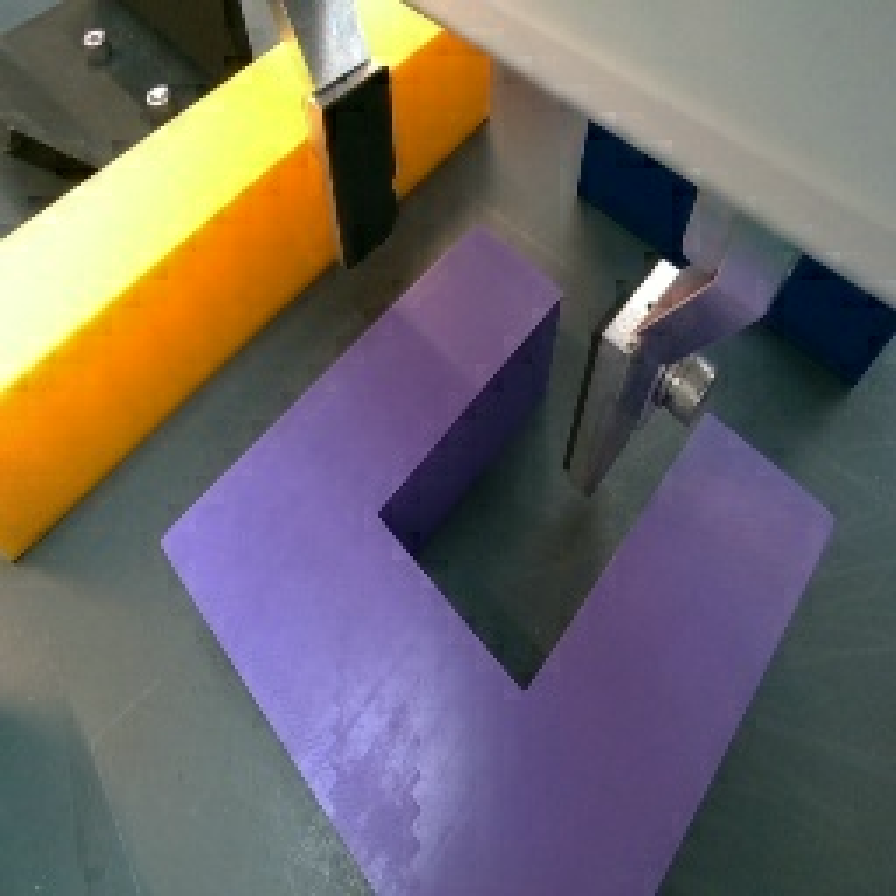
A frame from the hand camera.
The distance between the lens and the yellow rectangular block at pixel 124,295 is 0.14 metres.
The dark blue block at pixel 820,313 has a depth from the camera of 0.16 metres.
